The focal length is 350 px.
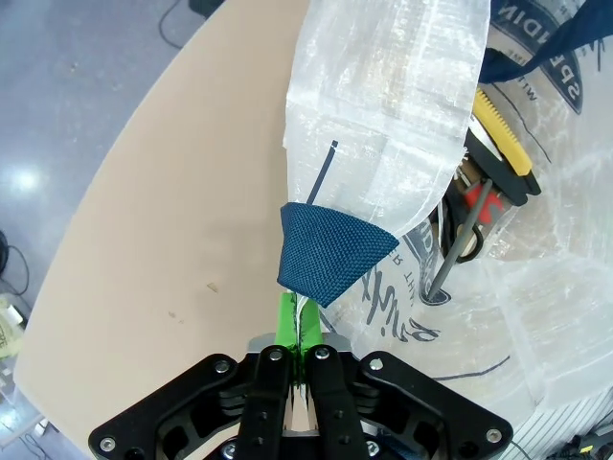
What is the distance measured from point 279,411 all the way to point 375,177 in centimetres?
8.7

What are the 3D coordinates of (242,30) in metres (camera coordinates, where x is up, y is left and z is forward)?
(0.228, 0.071, 0.337)

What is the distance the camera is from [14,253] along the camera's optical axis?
1299mm

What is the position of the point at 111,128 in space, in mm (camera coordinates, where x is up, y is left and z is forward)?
(440, 813, 1248)

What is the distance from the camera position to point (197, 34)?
1.116 ft

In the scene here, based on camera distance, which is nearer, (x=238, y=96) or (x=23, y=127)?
(x=238, y=96)

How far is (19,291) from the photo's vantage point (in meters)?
1.316

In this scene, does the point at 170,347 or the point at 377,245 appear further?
the point at 170,347

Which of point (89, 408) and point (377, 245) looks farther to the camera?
point (89, 408)

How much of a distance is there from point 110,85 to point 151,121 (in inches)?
48.05

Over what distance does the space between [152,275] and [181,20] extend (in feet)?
4.326

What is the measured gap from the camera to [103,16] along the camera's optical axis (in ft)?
3.917

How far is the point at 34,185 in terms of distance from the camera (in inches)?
50.00

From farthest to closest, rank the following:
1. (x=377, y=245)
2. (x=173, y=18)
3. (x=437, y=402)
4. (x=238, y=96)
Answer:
(x=173, y=18), (x=238, y=96), (x=377, y=245), (x=437, y=402)

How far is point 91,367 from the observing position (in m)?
0.369

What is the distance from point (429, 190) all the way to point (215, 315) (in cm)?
29.3

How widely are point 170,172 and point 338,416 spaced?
32.9 centimetres

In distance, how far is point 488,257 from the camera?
33.8 cm

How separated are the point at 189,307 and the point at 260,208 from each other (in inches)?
5.24

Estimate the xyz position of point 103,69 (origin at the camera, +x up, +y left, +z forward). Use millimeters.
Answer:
(724, 889, 1222)

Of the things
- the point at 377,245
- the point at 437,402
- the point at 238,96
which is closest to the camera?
the point at 437,402

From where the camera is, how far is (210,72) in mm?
341

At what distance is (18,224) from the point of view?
1287 mm
